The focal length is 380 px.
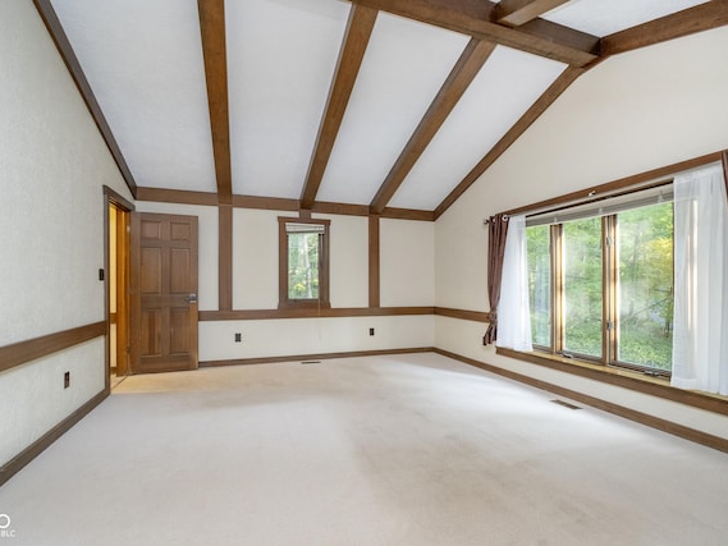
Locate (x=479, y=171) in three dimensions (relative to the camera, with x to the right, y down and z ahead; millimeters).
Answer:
(1612, -1412, 5210)

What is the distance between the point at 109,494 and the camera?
216cm

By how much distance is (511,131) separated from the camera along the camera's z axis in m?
4.49

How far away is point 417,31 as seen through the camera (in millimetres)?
3261

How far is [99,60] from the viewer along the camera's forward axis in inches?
132

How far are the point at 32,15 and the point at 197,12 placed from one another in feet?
3.61

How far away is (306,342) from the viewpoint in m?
5.83

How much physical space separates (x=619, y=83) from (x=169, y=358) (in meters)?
5.91

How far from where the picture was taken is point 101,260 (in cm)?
401

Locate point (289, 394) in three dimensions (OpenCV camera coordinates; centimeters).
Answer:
(-79, 130, 402)

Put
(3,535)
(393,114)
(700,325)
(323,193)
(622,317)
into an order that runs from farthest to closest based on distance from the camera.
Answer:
(323,193), (393,114), (622,317), (700,325), (3,535)

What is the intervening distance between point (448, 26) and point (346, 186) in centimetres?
282

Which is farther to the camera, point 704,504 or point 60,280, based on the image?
point 60,280

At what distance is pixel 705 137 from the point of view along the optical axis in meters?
2.71

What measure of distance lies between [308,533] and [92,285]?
3297mm

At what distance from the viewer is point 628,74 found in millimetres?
3254

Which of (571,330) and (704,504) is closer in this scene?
(704,504)

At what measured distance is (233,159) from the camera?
478 centimetres

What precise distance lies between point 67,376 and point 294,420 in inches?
76.1

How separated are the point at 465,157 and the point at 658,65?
2262mm

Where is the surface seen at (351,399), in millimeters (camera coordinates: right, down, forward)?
(-127, 1292, 3836)

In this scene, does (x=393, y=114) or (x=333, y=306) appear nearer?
(x=393, y=114)

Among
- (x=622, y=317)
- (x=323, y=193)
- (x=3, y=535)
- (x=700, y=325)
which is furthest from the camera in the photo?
(x=323, y=193)
